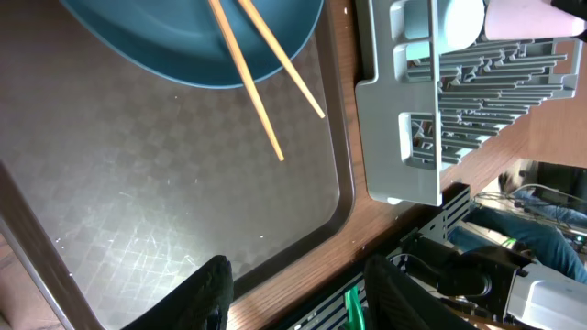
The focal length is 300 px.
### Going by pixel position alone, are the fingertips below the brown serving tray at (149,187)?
Yes.

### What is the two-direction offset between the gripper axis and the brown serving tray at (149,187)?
Left 11.8 cm, then down 5.0 cm.

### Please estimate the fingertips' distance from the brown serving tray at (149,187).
About 18.8 cm.

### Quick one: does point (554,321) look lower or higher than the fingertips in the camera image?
Lower.

